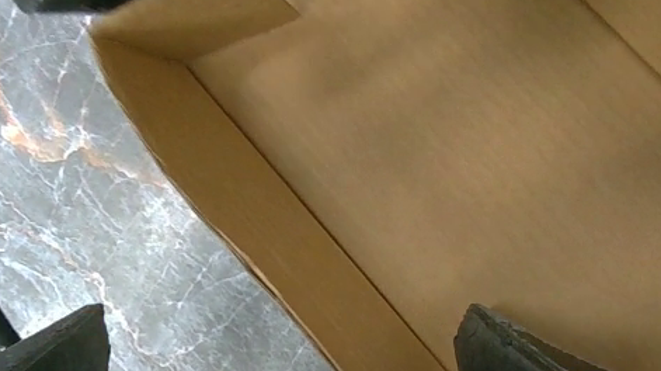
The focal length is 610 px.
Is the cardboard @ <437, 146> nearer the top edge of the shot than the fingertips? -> Yes.
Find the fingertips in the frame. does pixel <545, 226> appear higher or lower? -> Pixel <545, 226> is higher in the frame.
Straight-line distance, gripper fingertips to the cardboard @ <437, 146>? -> 6.2 centimetres away.
